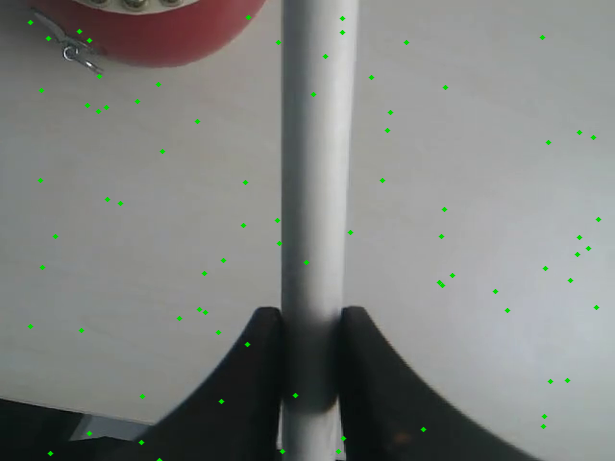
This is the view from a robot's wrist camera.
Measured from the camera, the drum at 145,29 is 0.21 metres away.
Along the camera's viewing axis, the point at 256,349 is 0.09 metres out.
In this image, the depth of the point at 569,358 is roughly 0.34 metres.
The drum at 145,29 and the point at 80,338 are 0.18 metres apart.
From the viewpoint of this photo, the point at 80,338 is 0.28 metres away.
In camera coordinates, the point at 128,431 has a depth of 0.29 metres.
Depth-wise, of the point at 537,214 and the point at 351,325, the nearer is the point at 351,325.
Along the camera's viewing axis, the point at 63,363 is 0.28 metres out.
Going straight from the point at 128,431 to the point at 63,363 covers 0.06 metres.
